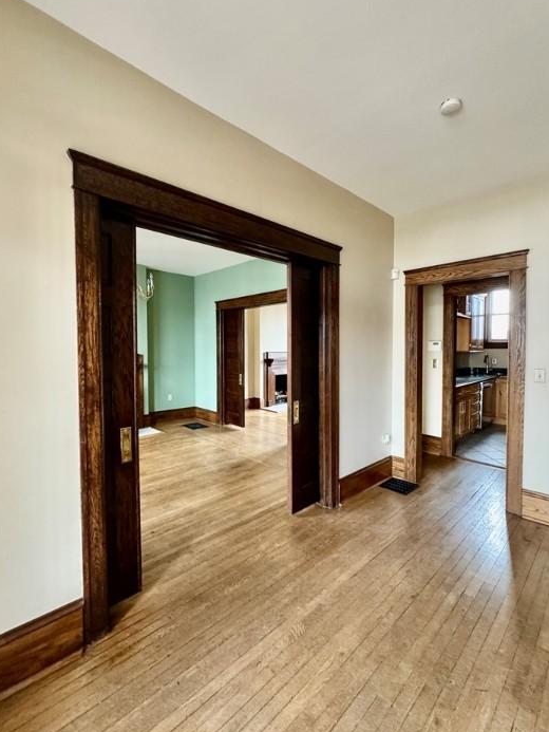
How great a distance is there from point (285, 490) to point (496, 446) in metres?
3.54

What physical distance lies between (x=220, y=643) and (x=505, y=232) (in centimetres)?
370

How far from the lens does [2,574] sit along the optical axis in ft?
4.53

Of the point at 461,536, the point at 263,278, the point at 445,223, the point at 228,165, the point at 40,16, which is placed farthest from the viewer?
the point at 263,278

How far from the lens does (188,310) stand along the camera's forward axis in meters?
6.71

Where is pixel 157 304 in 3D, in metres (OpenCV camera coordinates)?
(-2.26, -1.19, 6.30)

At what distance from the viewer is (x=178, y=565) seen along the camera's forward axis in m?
2.26

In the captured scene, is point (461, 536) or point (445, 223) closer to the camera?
point (461, 536)

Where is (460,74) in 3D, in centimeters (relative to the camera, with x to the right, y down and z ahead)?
(100, -157, 177)

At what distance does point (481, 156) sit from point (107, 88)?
261cm

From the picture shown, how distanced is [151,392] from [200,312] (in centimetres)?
184

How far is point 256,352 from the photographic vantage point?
27.5 ft

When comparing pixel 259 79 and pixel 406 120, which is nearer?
pixel 259 79

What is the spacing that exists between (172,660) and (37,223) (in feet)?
6.85

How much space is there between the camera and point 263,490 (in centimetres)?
344

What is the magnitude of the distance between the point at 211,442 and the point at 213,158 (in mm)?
4072

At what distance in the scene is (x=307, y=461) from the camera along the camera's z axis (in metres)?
3.04

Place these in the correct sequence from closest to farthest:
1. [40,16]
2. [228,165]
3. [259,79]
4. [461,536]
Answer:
[40,16], [259,79], [228,165], [461,536]

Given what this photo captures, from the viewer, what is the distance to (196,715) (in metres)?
1.35

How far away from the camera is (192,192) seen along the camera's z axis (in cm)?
192

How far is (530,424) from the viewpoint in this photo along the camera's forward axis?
9.57 ft

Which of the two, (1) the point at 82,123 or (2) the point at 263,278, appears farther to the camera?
(2) the point at 263,278

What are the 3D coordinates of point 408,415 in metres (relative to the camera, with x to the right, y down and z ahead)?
(1.42, 0.52, 3.62)
